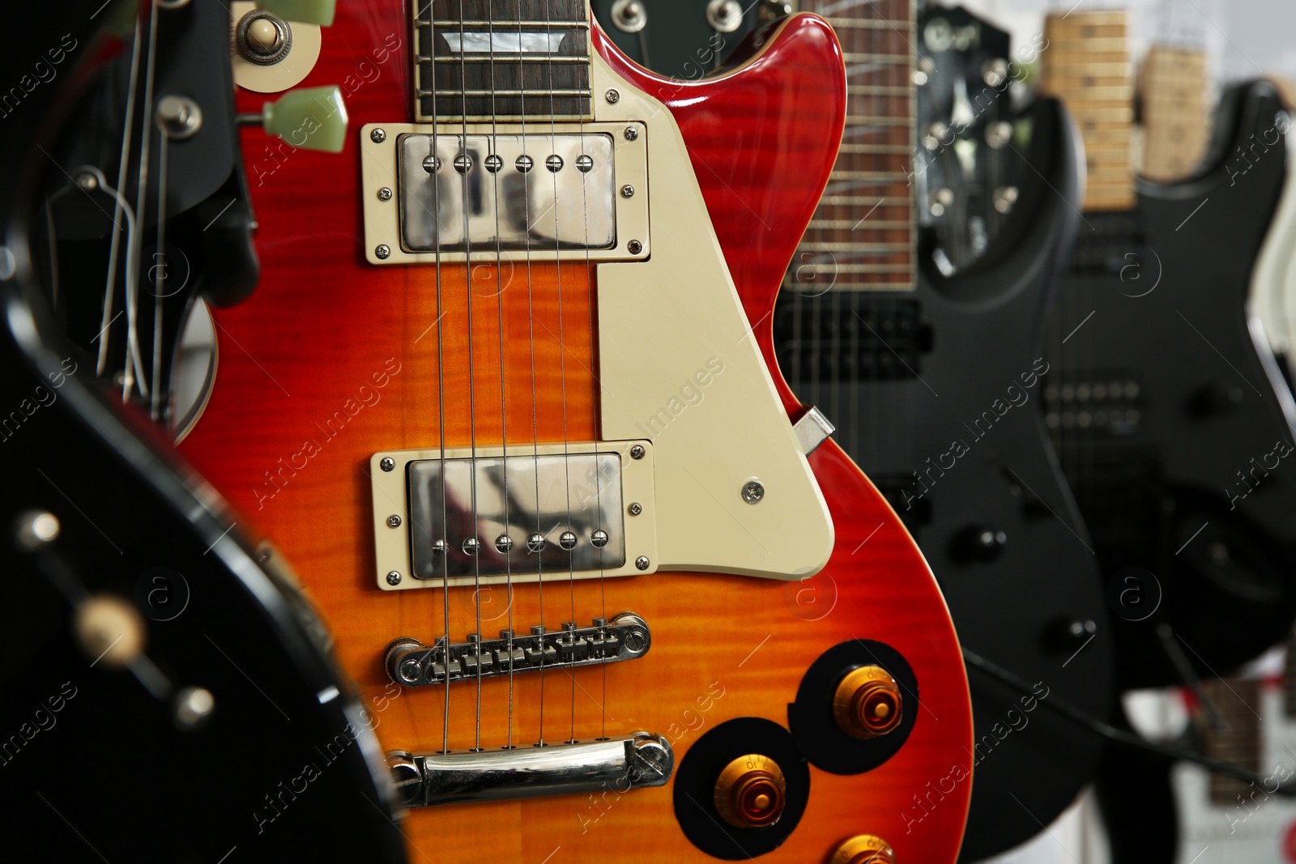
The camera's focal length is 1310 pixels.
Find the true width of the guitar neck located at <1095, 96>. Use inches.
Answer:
~2 inches
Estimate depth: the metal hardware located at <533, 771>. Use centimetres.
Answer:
~43 centimetres
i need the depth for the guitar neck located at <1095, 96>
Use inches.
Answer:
~31 inches
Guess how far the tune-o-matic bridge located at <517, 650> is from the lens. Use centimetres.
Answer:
~44 centimetres
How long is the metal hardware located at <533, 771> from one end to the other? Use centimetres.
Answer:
~9 centimetres
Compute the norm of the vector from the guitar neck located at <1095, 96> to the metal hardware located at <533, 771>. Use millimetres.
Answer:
~559 millimetres
